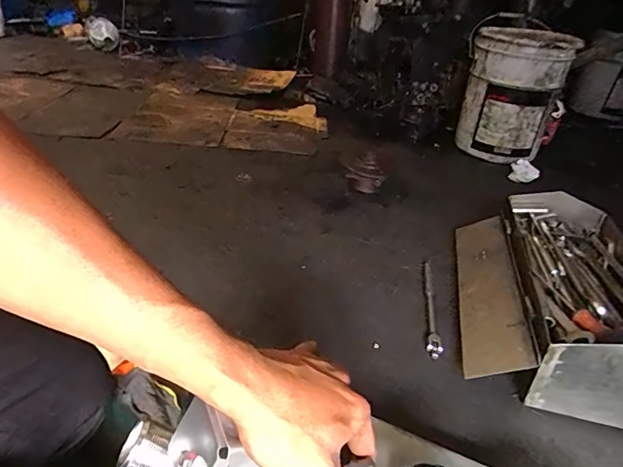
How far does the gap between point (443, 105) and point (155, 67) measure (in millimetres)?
1367

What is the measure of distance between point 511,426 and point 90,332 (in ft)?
1.927

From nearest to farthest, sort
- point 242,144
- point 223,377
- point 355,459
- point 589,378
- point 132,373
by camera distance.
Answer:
point 223,377
point 355,459
point 132,373
point 589,378
point 242,144

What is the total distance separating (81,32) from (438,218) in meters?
2.151

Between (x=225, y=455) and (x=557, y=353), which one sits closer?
(x=225, y=455)

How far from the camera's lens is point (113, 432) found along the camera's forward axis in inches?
20.09

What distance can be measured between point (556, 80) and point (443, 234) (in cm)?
71.5

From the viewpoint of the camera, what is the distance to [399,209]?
3.774ft

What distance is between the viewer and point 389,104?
1.755m

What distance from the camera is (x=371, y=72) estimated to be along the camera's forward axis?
70.13 inches

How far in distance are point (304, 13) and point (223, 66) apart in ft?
1.436

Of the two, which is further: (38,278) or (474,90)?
(474,90)

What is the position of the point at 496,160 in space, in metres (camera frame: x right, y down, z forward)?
(0.595, -0.236, 1.442)

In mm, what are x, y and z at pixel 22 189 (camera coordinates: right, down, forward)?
(-145, -22, 225)

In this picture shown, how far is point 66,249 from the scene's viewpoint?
233mm

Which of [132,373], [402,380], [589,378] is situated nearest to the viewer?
[132,373]

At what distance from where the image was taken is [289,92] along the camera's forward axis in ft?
6.025

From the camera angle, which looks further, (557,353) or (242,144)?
(242,144)

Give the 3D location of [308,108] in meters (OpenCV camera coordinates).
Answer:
(-0.012, -0.461, 1.648)

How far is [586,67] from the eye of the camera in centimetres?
202.8

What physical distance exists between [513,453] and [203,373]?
509 mm

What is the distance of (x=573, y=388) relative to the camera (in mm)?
607

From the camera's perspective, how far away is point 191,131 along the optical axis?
1.440 meters
